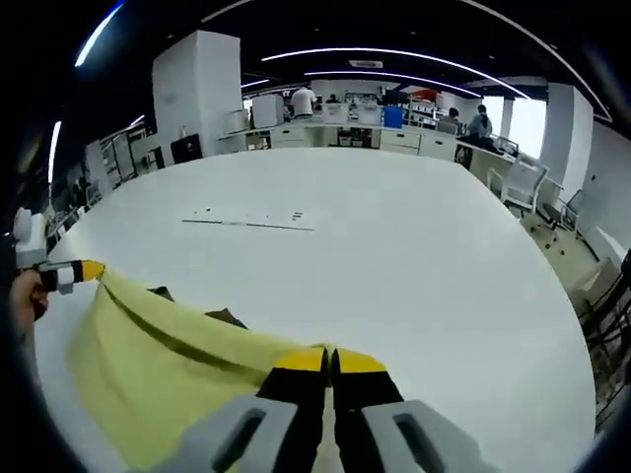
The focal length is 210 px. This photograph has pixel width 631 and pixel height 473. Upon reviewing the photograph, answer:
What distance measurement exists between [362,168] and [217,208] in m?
0.39

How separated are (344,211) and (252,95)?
24.241 ft

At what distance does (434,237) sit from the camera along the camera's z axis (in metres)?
0.28

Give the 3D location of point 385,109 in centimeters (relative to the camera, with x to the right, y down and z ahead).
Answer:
(61.5, -147.3, 171.7)

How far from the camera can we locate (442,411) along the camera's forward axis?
106 mm

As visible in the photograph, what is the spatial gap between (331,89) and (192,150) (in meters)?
5.32

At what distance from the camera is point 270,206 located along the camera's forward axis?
1.211 feet

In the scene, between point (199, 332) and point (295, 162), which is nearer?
point (199, 332)

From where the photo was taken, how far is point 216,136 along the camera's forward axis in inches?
83.64

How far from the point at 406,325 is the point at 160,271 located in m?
0.33

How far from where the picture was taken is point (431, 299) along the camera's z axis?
19.7 centimetres

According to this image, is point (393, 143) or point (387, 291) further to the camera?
point (393, 143)

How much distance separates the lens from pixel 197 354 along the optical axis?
13.3 centimetres

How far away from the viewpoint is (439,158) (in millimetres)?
1741

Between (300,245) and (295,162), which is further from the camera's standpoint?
(295,162)

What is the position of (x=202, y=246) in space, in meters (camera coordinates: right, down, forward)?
(-0.191, -0.008, 0.280)

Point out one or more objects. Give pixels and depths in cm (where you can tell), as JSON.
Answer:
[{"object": "table", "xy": [414, 256], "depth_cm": 25.1}, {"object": "garment", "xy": [158, 365]}]

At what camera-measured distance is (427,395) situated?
12.0 centimetres
